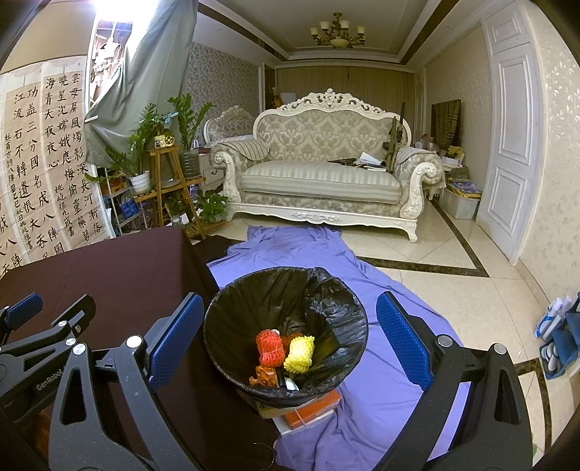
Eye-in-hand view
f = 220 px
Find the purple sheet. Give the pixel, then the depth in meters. [290, 254], 1.47 metres
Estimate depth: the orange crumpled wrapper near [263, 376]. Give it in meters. ~0.34 metres
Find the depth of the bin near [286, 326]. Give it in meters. ~0.47 metres
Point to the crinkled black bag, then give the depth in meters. [326, 304], 0.41 metres
